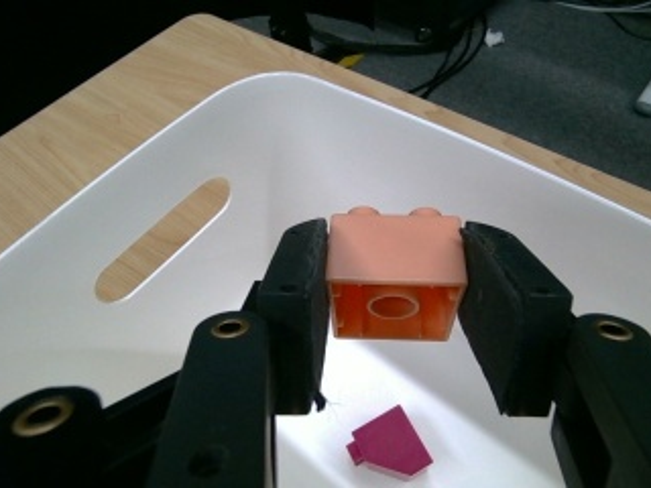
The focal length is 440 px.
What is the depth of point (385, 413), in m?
0.254
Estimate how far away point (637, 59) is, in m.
1.456
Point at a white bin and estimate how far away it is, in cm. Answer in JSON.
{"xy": [90, 204], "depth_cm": 17.8}
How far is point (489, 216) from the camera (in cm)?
19.7
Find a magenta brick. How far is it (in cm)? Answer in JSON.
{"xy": [389, 444], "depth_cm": 24.5}
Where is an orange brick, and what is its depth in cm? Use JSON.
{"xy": [395, 273], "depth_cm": 9.9}
